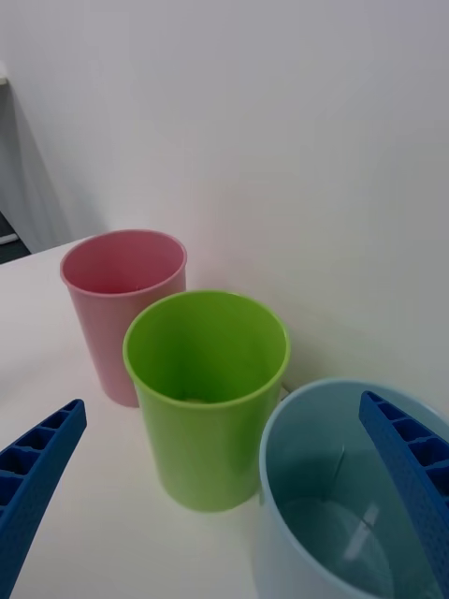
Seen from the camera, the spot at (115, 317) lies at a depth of 44.2 centimetres.
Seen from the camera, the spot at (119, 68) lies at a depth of 64.9 centimetres.
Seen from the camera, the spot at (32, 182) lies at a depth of 154.0 centimetres.
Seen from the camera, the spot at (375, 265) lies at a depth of 39.1 centimetres.
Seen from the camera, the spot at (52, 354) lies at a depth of 65.7 centimetres.
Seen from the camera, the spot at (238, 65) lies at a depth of 43.4 centimetres.
